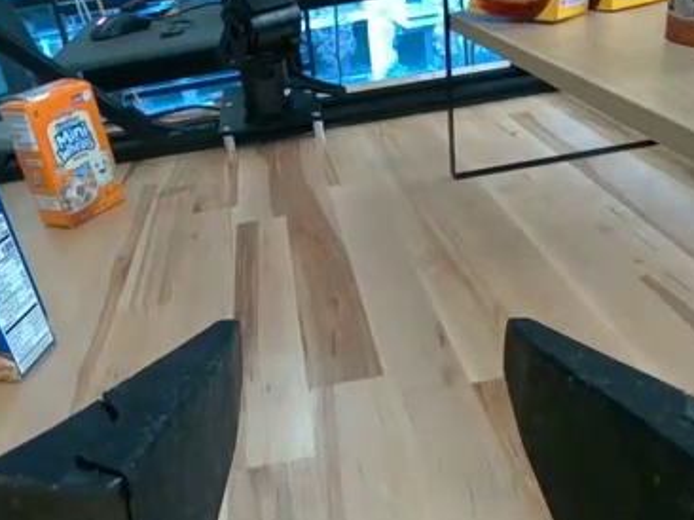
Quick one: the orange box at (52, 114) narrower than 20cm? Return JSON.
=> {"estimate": true}
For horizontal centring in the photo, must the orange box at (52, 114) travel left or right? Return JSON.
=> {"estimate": "right"}
